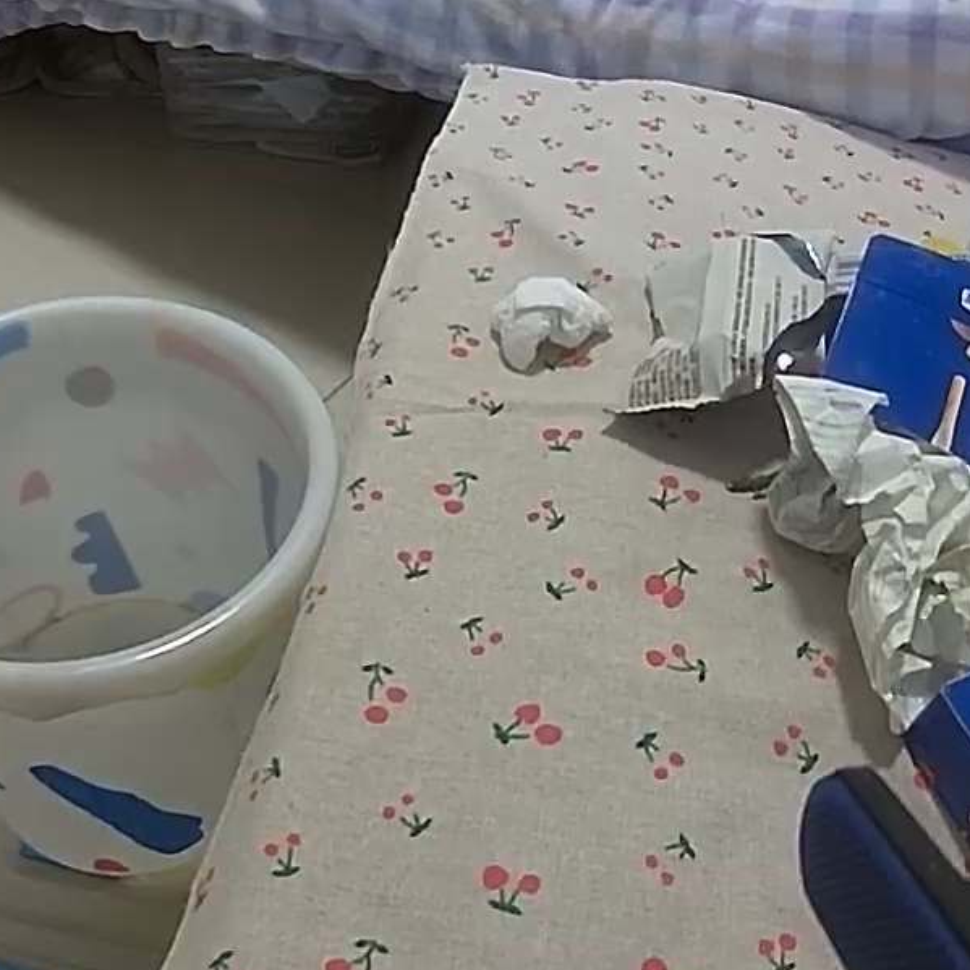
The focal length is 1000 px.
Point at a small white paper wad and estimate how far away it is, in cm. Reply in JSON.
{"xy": [553, 319], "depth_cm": 35.4}
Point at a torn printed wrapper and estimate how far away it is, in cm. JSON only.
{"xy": [723, 306], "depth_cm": 32.2}
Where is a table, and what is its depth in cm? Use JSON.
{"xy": [504, 938], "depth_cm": 21.2}
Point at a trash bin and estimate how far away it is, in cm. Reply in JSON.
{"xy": [83, 535], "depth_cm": 47.1}
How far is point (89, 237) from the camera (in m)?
0.986
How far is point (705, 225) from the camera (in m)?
0.424
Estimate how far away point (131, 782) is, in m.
0.336
